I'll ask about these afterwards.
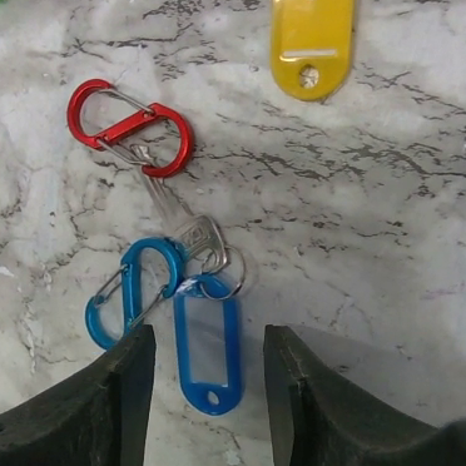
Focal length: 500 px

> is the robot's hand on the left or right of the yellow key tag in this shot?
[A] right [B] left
B
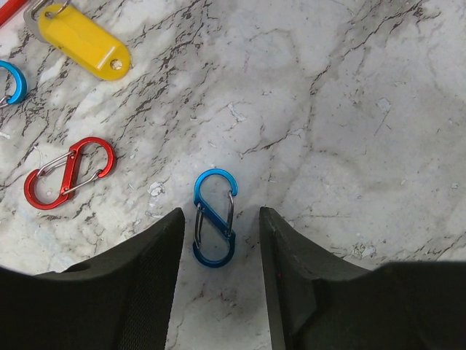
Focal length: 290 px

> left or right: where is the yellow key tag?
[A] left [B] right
A
